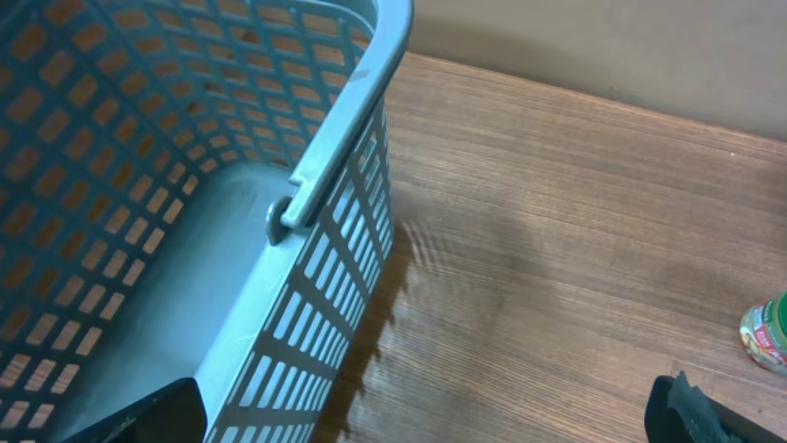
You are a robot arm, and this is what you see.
**Is the grey basket at <332, 150> left or right of the robot hand?**
For the grey basket at <332, 150>, it's left.

**if the hand moves 6 centimetres straight ahead, does it still fall short of the grey basket at <332, 150>
Reply YES or NO.**
YES.

**In the camera's picture, would you move the gripper up or down to point at the grey basket at <332, 150>?**
Move the hand up.

